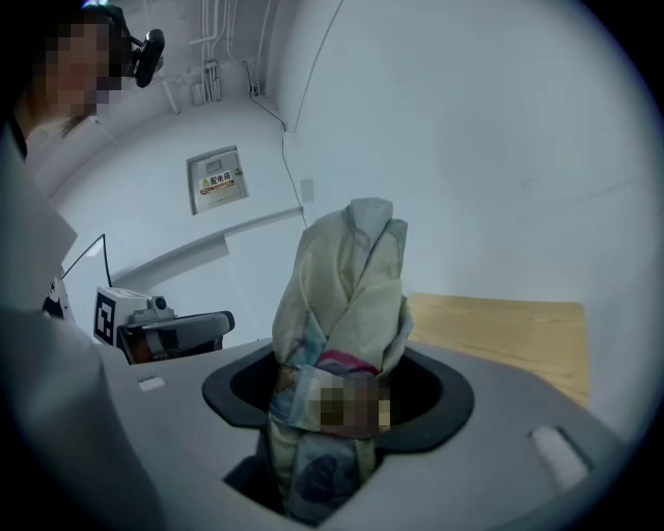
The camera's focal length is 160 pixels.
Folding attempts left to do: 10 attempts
How far back is the point at 273,176 relative to the point at 300,295, as seen by the camera (millimetres)? Number only.
=> 1068
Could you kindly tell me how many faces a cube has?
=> Six faces
How far is the umbrella @ 348,285 from where the picture was taken (millimetres)? Number only.
=> 89
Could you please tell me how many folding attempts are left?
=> 10 attempts
Distance of the point at 273,176 relative to the umbrella @ 348,285 (millimetres)? Number only.
=> 1386
Give me the depth of the point at 275,152. Use millimetres. Number only.
=> 1163
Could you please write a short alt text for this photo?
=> A folded bundle of pale patterned fabric stands upright at a gripper in a white room.
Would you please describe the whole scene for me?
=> A bundle of pale, patterned fabric stands upright in the middle, framed by the dark opening of a grey gripper. Behind it are white walls with a metal panel, pipes overhead and a light wooden surface to the right. A person wearing a head-mounted device is partly visible on the left, with their face blurred.
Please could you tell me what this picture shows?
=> It shows a wide-angle view from a gripper of a gathered, light-coloured fabric item in a white room, with a person at the left edge.
